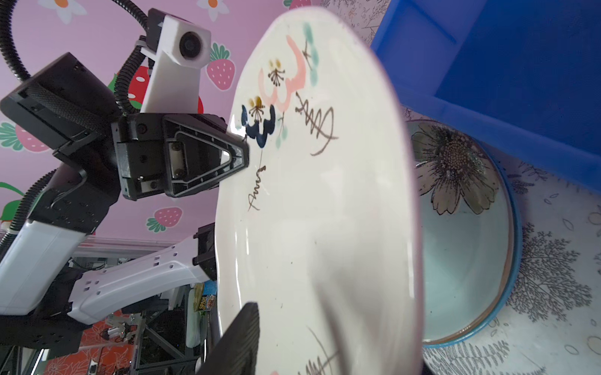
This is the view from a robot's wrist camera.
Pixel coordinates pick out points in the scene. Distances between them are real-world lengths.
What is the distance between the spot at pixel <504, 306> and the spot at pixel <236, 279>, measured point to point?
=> 21.0 centimetres
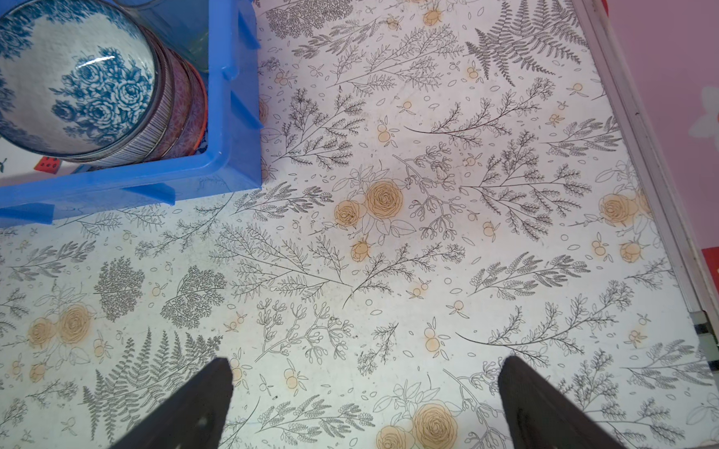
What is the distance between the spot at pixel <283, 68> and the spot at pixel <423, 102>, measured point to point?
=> 17.0 centimetres
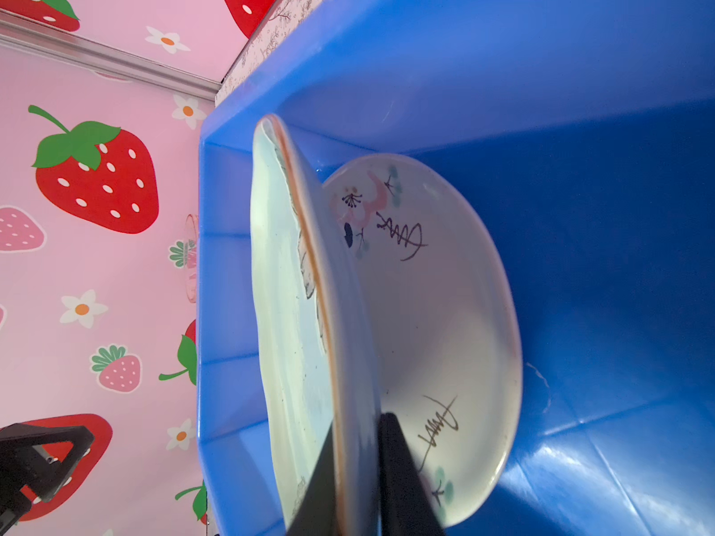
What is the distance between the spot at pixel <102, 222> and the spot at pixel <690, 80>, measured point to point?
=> 73.2 centimetres
